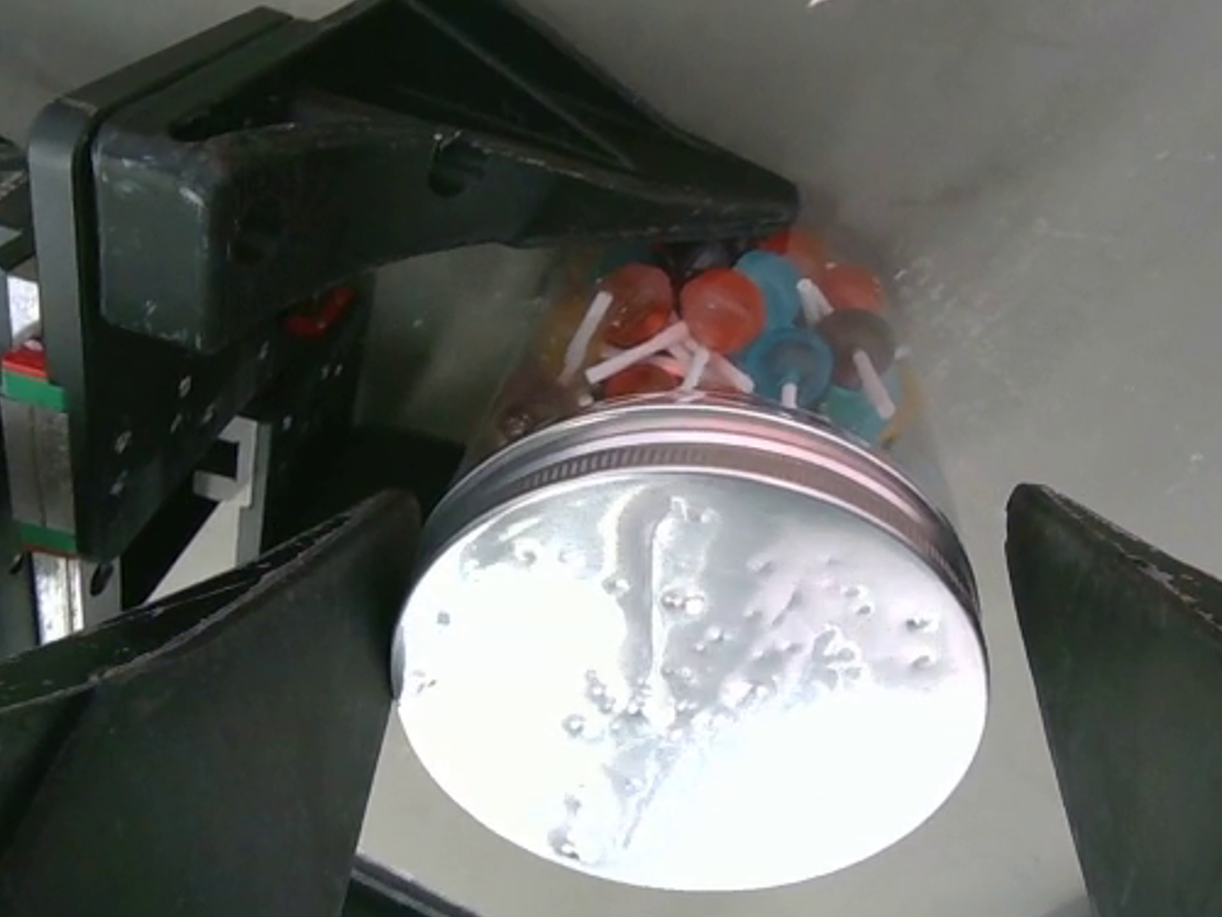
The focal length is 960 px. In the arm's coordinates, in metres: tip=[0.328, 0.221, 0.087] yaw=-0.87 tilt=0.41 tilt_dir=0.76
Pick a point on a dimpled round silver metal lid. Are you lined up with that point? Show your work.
Dimpled round silver metal lid: pixel (690, 659)
Where the gripper would land: (718, 504)
Gap right in the picture ≈ -0.002 m
Gap up in the picture ≈ -0.006 m
Picture right, in the arm's axes = (cos(yaw), sin(yaw)) = (cos(-0.87), sin(-0.87)) = (0.645, -0.764)
Picture up, in the arm's axes = (-sin(yaw), cos(yaw)) = (0.764, 0.645)
Move = gap right × picture right + gap up × picture up = -0.002 × (0.645, -0.764) + (-0.006) × (0.764, 0.645) = (-0.006, -0.002) m
New position = tip + move = (0.328, 0.221) + (-0.006, -0.002) = (0.322, 0.219) m
Distance to move = √((-0.006)² + (-0.002)²) = 0.006 m
Lined up (within 0.02 m)? 0.006 < 0.02, so yes
